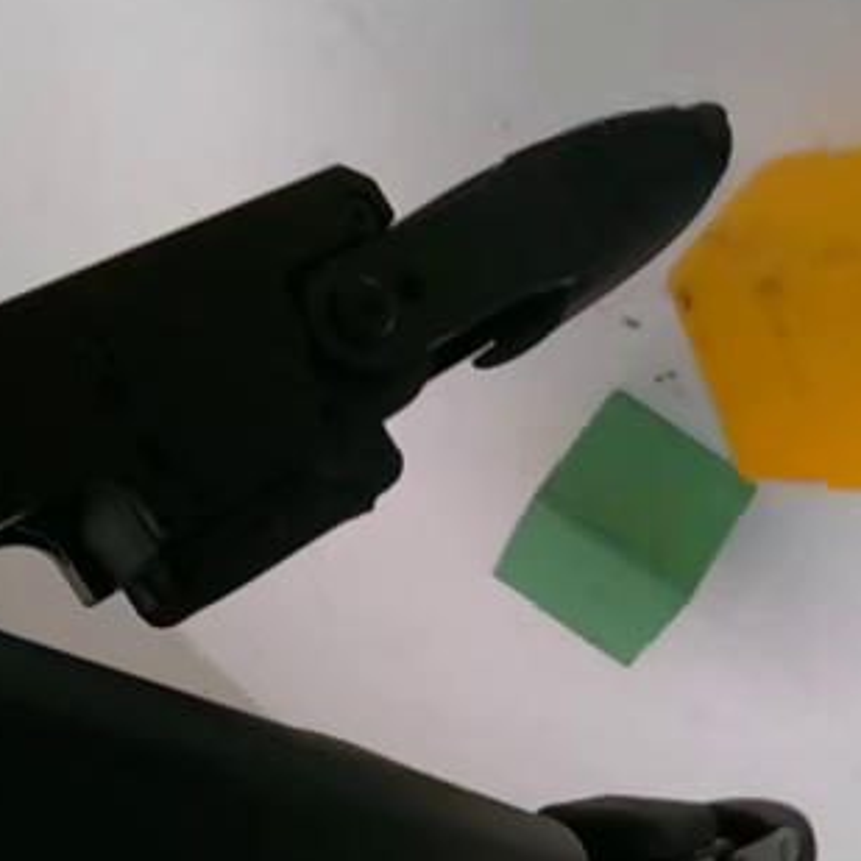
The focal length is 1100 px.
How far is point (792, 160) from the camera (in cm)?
22.0
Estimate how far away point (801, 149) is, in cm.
22.2
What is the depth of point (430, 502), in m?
0.409
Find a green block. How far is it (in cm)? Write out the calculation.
Pixel: (625, 528)
Edges: (560, 620), (691, 436)
Size in pixels = sqrt((691 - 560)^2 + (620 - 436)^2) = 226 px
True size ≈ 6.3 cm
Distance from the camera = focal length * true size / size in pixels = 1100 * 6.3 / 226 = 30.7 cm
